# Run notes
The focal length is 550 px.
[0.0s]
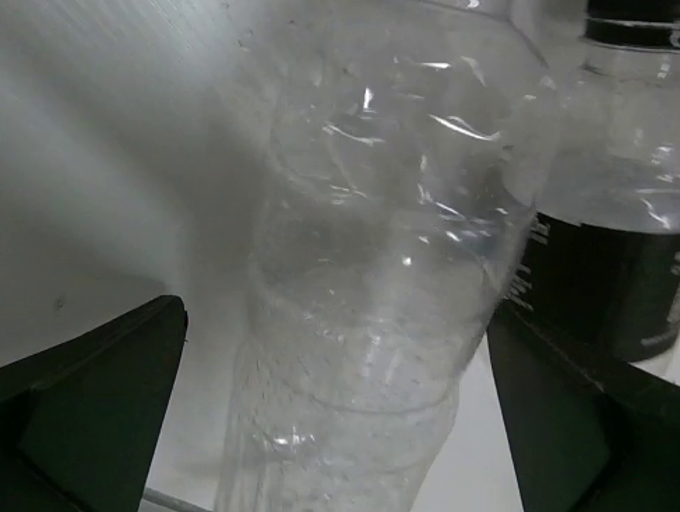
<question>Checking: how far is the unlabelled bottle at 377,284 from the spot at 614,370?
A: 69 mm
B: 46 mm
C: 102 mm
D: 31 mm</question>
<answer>A</answer>
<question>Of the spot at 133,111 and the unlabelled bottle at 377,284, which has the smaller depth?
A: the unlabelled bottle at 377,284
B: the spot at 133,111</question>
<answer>B</answer>
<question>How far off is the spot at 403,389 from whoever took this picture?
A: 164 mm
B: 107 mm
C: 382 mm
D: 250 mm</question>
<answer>A</answer>
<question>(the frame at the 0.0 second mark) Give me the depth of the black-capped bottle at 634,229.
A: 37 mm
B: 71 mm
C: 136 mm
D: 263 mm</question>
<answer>C</answer>
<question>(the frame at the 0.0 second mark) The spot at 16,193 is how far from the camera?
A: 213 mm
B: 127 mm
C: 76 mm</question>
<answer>B</answer>
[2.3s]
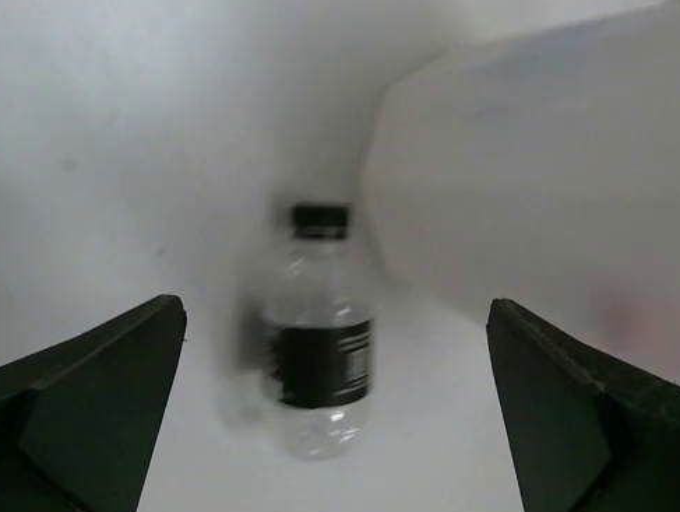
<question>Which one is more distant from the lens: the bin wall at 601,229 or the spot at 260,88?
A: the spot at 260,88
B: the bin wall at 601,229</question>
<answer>A</answer>
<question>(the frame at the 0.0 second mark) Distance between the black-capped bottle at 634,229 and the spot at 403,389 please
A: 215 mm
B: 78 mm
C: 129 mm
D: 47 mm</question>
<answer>B</answer>
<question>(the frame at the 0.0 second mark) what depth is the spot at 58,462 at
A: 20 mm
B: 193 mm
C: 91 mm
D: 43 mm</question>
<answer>C</answer>
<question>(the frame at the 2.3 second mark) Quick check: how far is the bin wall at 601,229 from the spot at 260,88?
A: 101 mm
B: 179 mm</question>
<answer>B</answer>
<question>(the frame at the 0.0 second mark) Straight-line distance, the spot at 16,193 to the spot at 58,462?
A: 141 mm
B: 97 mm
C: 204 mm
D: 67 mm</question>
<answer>D</answer>
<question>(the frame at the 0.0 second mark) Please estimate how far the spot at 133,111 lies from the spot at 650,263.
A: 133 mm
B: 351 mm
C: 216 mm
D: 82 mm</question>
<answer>A</answer>
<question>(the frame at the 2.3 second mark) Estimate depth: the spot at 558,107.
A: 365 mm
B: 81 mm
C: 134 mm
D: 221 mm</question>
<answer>D</answer>
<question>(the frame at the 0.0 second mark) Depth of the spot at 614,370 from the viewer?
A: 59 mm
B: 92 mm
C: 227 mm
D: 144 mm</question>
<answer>B</answer>
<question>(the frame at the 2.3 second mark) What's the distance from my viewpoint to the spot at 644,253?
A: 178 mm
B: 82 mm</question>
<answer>A</answer>
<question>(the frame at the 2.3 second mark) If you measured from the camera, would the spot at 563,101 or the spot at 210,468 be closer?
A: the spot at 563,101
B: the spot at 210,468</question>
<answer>A</answer>
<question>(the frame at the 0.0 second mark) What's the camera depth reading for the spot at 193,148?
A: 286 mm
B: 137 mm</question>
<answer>B</answer>
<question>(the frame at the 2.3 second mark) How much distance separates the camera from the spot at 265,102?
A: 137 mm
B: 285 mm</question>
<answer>B</answer>
